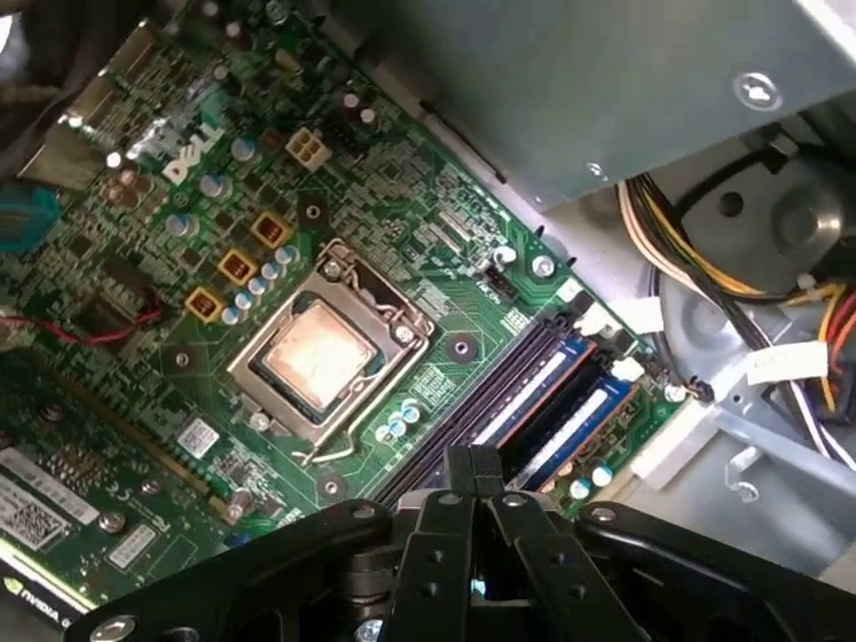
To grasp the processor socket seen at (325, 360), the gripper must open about 0.070 meters.
